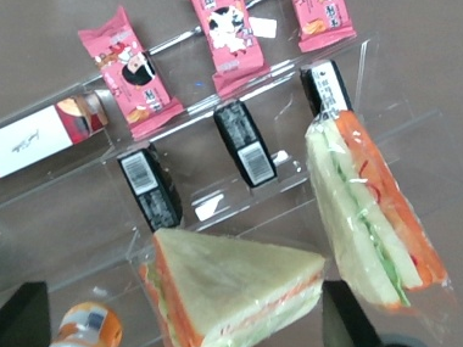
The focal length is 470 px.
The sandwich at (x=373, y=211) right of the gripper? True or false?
True
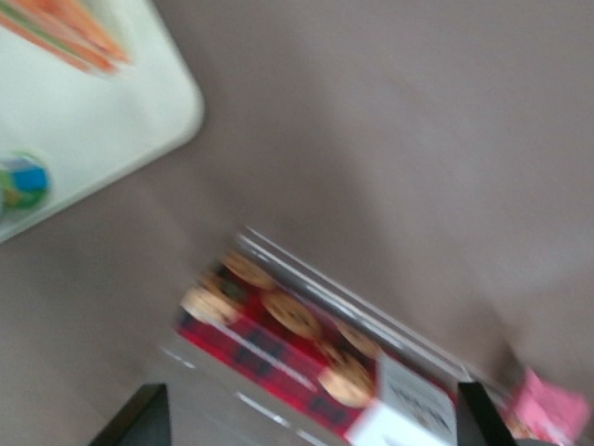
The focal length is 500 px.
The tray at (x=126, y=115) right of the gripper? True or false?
False
